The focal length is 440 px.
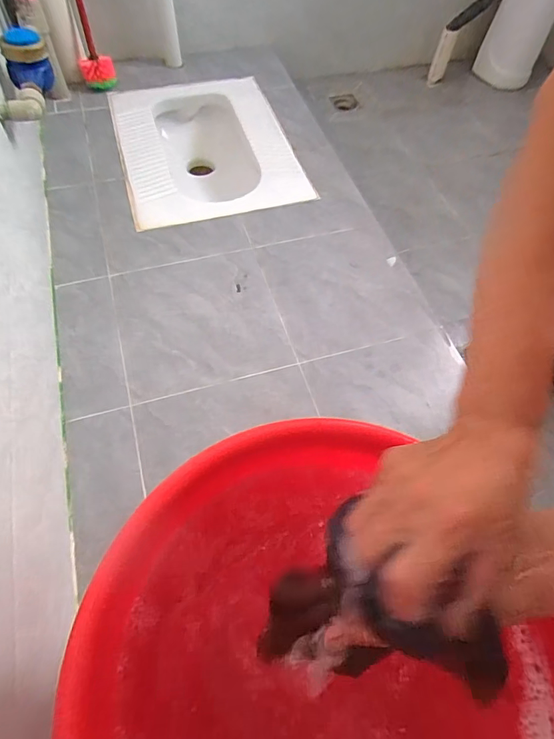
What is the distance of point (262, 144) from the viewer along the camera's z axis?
116.7 centimetres

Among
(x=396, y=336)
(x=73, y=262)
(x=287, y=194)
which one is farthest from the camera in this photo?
(x=287, y=194)

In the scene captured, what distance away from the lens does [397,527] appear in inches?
10.29

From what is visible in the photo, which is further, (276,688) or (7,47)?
(7,47)

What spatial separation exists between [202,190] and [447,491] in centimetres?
132.6

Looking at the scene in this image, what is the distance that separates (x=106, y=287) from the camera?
3.025ft

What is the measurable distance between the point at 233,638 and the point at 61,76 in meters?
1.73

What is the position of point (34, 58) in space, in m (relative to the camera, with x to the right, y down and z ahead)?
(-0.526, -0.677, 0.934)

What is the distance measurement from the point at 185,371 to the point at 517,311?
2.019ft

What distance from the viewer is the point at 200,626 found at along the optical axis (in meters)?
0.35

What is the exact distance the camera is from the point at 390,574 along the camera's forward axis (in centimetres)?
25.0

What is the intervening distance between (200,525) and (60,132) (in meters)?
1.33

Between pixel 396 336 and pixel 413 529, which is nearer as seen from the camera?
pixel 413 529

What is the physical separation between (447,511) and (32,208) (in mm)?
990

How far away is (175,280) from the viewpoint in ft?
3.01

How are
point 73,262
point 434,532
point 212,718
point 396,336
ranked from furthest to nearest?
point 73,262 > point 396,336 > point 212,718 > point 434,532

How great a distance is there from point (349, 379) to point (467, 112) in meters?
1.29

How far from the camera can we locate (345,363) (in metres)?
0.82

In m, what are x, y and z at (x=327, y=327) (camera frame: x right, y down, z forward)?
(0.099, -0.083, 0.868)

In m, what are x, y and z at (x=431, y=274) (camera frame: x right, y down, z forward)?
(0.387, -0.238, 1.099)

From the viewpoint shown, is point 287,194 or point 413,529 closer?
point 413,529

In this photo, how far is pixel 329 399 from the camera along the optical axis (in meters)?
0.76

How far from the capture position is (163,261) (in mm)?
952
